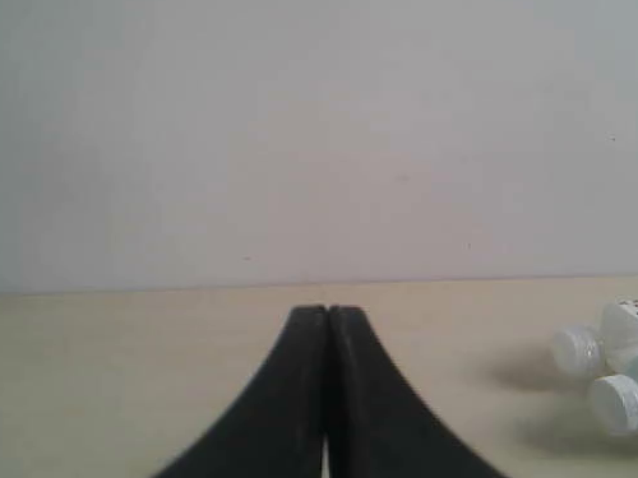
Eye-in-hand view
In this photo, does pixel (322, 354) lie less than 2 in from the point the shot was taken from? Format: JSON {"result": false}
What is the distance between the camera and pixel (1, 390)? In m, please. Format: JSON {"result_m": 0.544}
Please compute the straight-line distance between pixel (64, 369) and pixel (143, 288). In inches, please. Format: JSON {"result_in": 6.1}
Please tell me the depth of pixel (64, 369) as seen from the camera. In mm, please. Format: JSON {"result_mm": 573}
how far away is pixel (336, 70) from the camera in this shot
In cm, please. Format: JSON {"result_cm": 62.8}
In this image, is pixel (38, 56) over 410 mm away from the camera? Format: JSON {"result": true}
